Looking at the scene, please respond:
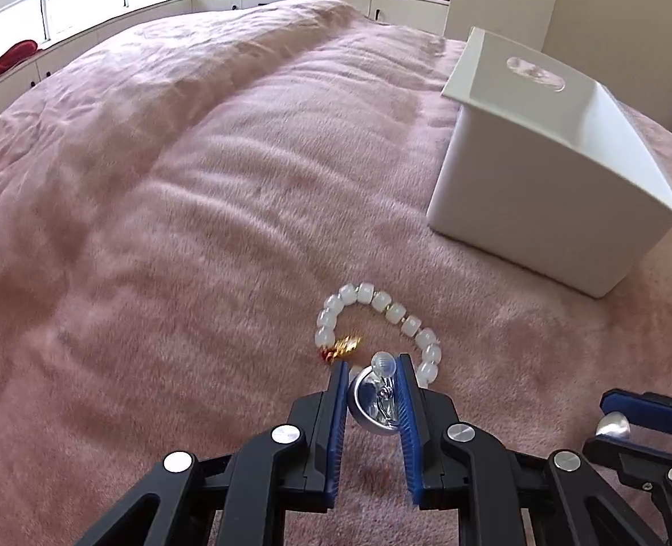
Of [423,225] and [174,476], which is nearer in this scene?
[174,476]

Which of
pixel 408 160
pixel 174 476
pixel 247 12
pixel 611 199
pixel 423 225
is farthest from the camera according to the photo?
pixel 247 12

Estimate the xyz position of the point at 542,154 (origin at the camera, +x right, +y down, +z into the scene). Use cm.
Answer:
(10.9, -6.5, 15.6)

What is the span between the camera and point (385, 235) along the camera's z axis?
0.723 feet

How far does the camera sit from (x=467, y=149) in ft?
0.58

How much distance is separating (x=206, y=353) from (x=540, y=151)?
199mm

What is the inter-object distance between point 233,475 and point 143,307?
12.9 centimetres

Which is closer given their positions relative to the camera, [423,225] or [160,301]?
[160,301]

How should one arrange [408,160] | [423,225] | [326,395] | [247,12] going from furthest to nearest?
[247,12], [408,160], [423,225], [326,395]

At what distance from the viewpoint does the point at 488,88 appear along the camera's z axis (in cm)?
37.0

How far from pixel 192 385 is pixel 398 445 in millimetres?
99

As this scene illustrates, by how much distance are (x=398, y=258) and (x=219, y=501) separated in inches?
6.65

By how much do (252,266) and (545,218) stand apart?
0.577ft

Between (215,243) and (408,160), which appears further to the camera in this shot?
(408,160)

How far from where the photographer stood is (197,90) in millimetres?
305

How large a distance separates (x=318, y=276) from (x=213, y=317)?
62 millimetres

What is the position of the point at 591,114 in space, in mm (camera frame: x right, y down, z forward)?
(298, -193, 301)

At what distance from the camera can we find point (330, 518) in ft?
0.40

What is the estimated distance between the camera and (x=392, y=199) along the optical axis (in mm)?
245

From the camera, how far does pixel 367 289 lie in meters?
0.19

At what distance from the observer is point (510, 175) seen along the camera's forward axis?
175 mm

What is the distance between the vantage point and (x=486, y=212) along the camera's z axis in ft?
0.66

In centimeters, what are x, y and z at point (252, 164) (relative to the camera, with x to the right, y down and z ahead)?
(-6.1, -7.8, 23.9)
